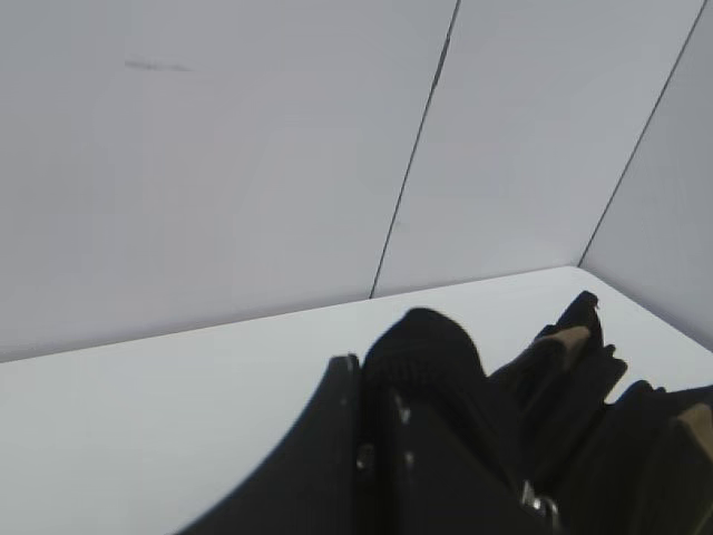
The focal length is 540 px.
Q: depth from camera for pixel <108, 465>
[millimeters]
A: Looking through the camera, pixel <108, 465> is about 344mm away.
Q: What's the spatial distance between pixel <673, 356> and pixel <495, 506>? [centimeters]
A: Taking depth into account, pixel <673, 356> and pixel <495, 506> are 67.2cm apart.
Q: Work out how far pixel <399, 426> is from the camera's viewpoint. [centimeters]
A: In this image, the depth of pixel <399, 426> is roughly 8.8cm.
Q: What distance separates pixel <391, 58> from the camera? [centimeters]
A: The camera is separated from pixel <391, 58> by 47.5cm.
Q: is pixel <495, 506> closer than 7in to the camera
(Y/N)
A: Y.
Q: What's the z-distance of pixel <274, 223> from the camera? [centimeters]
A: The range from the camera to pixel <274, 223> is 48.9cm.
